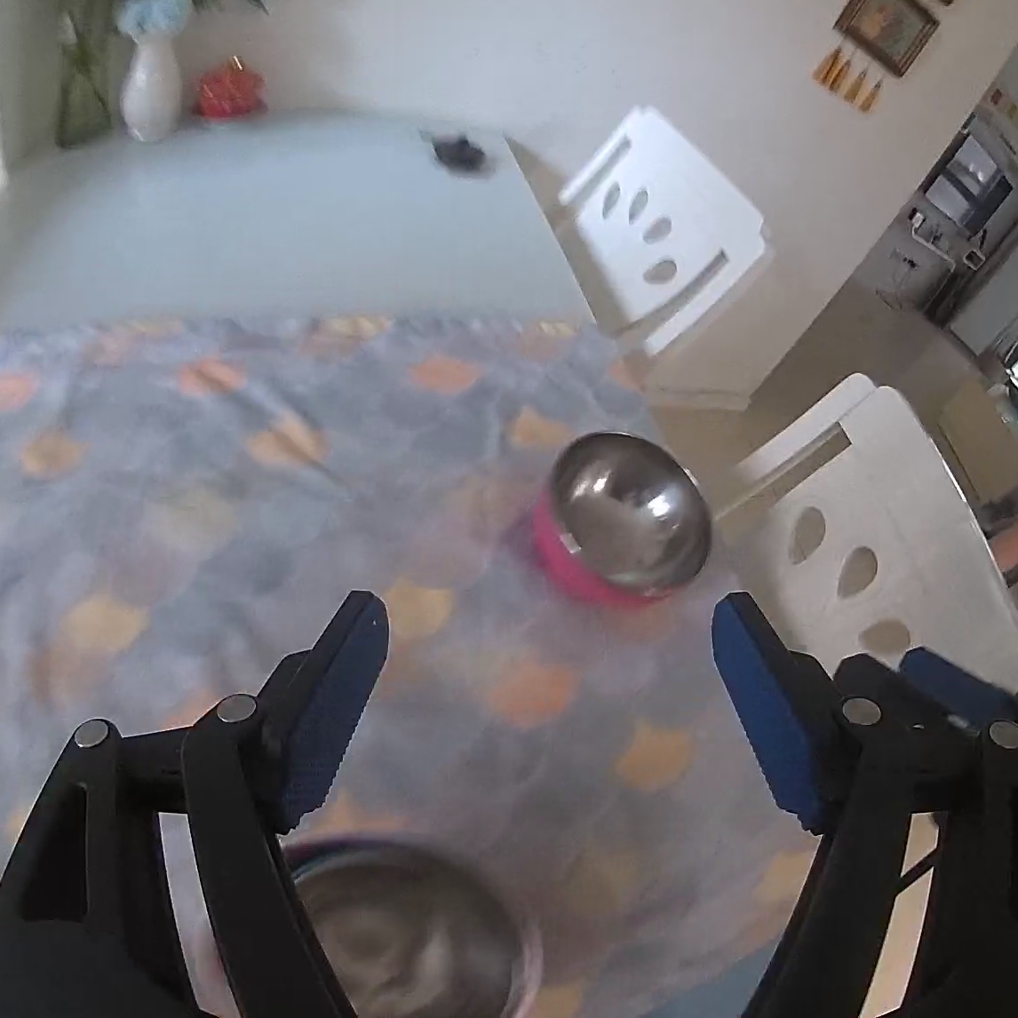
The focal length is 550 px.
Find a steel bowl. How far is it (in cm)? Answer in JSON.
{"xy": [632, 519], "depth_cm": 37.8}
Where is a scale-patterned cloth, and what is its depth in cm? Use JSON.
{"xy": [84, 522], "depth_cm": 25.9}
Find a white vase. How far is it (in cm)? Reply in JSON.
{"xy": [153, 82], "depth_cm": 45.2}
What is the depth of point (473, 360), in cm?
46.6
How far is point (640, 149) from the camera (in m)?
0.678
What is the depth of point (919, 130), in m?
0.932
